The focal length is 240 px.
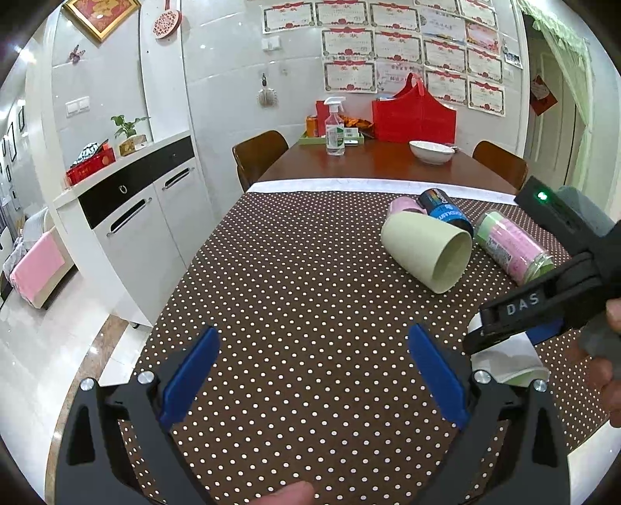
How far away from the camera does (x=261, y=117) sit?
1162 millimetres

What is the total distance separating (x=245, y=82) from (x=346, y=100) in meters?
0.574

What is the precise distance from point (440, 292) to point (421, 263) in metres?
0.050

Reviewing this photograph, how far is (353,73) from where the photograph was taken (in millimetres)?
953

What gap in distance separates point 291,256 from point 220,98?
1.311 meters

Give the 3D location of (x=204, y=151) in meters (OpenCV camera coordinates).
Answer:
(-0.691, -0.698, 1.312)

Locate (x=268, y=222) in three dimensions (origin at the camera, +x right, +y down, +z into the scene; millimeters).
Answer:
(-79, -67, 422)

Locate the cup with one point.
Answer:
[509,361]

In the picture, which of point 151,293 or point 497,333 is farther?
point 151,293

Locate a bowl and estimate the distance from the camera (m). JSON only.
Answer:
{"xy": [431, 150], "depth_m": 0.652}

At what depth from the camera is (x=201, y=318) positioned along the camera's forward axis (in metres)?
0.255

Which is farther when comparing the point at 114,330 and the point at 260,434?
the point at 114,330

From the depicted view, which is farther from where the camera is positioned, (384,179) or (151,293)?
(151,293)

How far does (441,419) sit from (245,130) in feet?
4.859

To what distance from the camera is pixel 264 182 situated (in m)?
0.589

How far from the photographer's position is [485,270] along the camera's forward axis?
0.283 metres

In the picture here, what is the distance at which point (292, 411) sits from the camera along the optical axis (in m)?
0.172

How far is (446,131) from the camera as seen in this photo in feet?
2.986

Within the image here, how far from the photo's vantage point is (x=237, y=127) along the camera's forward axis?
120.9 cm
